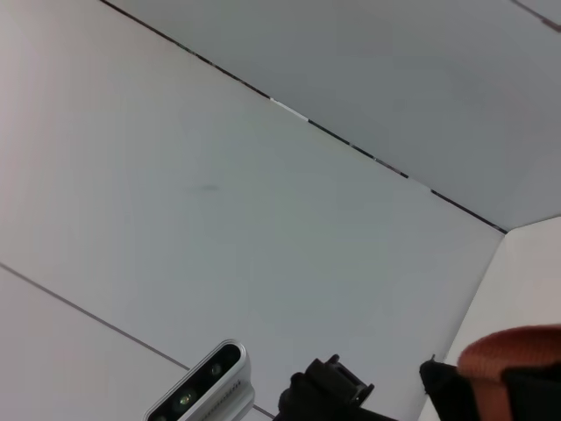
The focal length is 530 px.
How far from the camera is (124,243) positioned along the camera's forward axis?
764mm

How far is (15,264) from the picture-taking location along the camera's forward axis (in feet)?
2.445

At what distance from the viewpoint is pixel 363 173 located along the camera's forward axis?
818 millimetres

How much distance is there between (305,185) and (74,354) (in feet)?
1.324

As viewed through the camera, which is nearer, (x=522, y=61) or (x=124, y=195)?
(x=522, y=61)

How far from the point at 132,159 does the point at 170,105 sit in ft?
0.323

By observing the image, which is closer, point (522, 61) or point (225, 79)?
point (522, 61)

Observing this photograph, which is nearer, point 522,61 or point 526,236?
point 522,61

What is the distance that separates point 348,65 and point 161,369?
480 mm

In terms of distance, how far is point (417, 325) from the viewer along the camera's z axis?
2.602ft

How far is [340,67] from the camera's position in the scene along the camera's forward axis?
2.104 feet

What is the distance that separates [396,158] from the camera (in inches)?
30.71

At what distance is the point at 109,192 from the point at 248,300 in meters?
0.255

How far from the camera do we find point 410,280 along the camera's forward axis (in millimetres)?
802

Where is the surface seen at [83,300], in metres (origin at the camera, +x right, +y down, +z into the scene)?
(-0.283, 0.124, 0.748)

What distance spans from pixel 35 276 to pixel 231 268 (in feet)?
0.889

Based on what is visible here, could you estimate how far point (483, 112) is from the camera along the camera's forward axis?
0.580 metres

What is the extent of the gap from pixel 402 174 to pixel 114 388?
0.520 m

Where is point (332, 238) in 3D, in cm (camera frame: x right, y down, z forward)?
(7.0, 3.9, 79.9)

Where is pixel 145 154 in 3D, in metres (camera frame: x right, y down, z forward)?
(-0.207, -0.084, 0.785)

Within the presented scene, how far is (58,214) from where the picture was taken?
2.494ft
